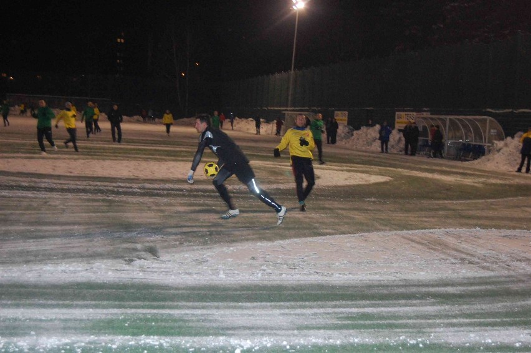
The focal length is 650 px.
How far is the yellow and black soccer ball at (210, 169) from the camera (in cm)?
985.9
